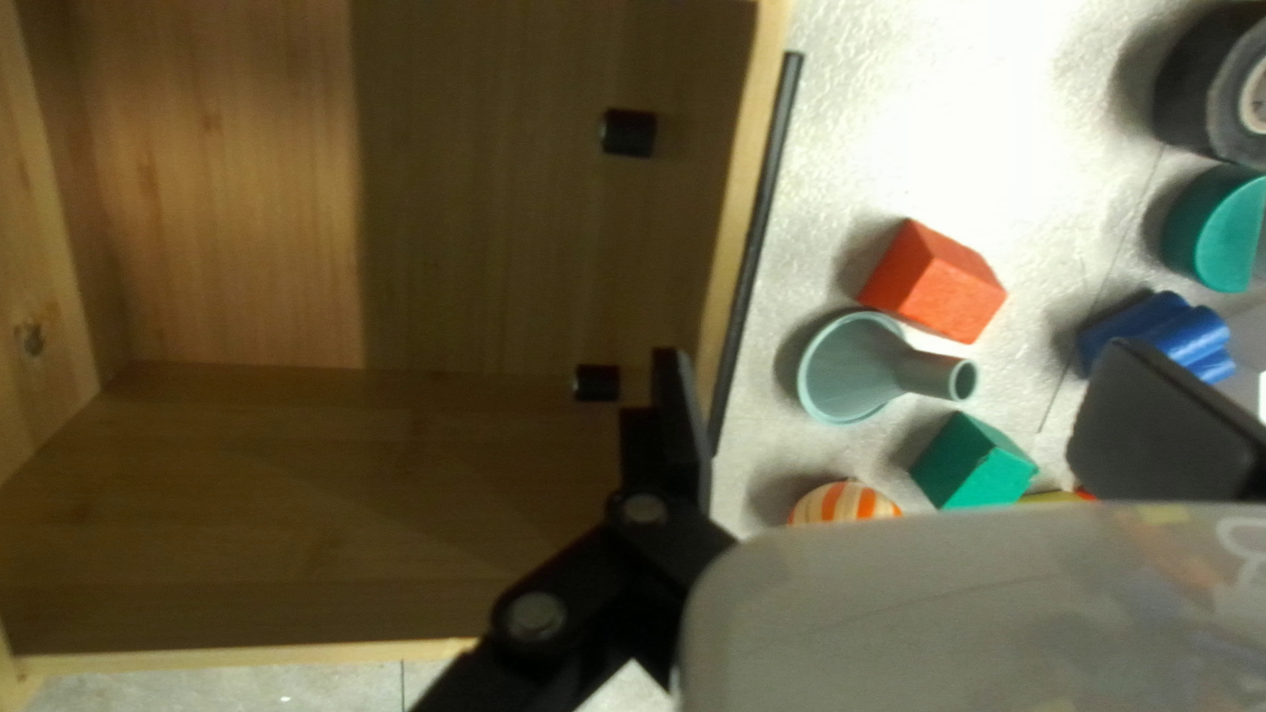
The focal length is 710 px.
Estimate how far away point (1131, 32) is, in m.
0.268
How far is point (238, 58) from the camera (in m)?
0.221
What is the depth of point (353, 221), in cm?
24.6
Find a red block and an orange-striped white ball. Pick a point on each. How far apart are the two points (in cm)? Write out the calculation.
Red block: at (934, 281), depth ≈ 27.0 cm
Orange-striped white ball: at (843, 504), depth ≈ 31.3 cm
Offset in the image plane ≈ 9.6 cm
Depth offset = 31.3 - 27.0 = 4.3 cm
Distance = sqrt(offset in the image plane^2 + depth offset^2) = sqrt(9.6^2 + 4.3^2) = 10.5 cm
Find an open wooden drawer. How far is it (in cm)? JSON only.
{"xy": [461, 263], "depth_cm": 25.6}
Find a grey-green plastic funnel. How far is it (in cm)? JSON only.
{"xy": [843, 369], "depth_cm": 30.7}
